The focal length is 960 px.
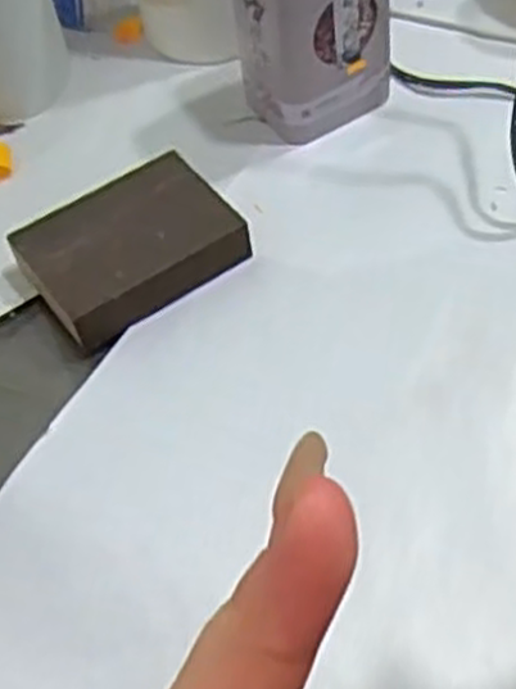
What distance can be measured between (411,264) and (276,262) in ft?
0.22

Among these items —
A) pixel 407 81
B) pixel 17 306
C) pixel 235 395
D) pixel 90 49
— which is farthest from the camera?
pixel 90 49

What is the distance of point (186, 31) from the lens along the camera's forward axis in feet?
1.89

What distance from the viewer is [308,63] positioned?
0.50 m

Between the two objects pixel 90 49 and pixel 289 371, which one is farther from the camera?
pixel 90 49

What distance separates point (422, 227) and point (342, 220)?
0.138ft

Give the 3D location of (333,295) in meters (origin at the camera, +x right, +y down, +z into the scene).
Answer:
(0.037, -0.024, 0.466)

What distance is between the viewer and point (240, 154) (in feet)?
1.75

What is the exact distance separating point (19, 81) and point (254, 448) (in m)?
0.28

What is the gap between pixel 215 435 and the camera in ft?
1.38

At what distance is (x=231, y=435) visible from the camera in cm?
42.1

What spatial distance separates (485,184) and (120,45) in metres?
0.25

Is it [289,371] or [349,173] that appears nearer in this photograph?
[289,371]

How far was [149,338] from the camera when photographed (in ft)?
1.50

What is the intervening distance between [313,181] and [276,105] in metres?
0.05

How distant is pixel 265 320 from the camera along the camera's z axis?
46.3cm

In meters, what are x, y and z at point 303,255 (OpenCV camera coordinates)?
(0.023, -0.045, 0.482)

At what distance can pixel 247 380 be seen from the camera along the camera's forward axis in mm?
440

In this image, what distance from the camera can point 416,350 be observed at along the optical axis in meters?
0.44

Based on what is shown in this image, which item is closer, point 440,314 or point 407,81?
point 440,314

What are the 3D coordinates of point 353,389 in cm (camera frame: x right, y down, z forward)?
(4.3, 2.0, 43.0)

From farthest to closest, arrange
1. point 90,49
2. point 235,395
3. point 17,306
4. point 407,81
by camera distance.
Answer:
point 90,49 > point 407,81 > point 17,306 > point 235,395

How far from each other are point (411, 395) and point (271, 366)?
0.219 ft
